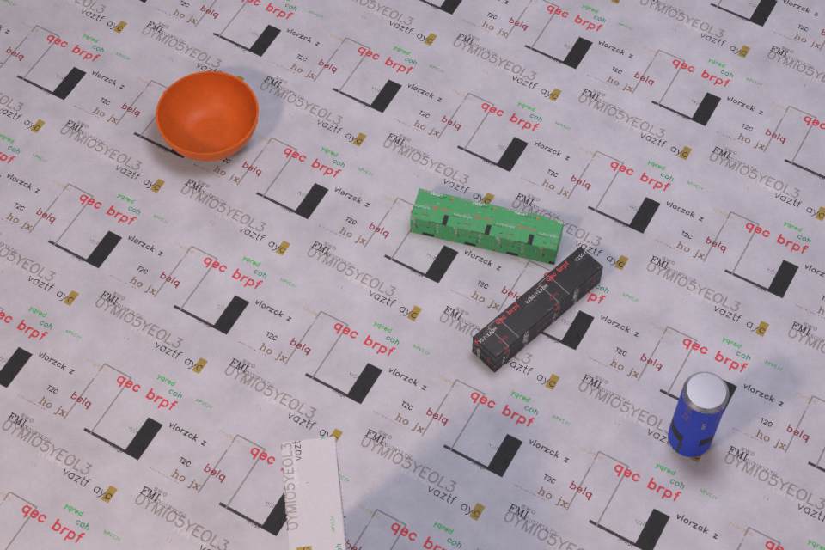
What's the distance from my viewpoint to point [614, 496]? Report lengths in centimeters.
189 centimeters

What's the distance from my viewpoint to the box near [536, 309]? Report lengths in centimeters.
197 centimeters

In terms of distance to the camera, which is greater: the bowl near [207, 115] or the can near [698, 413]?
the bowl

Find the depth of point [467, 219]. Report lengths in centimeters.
204 centimeters

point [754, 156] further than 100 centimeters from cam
yes

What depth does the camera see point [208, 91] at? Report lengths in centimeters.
216 centimeters

